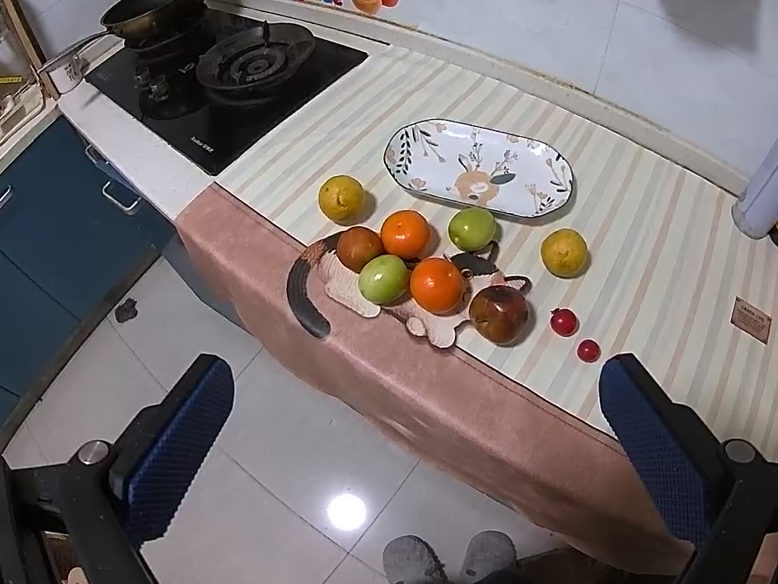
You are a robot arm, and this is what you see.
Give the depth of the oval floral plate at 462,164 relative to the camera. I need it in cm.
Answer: 66.2 cm
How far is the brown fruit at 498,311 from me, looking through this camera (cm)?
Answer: 46.4 cm
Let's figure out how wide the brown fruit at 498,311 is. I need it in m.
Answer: 0.066 m
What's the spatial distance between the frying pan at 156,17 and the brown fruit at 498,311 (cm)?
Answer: 96.0 cm
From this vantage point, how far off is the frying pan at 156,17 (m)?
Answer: 0.817 m
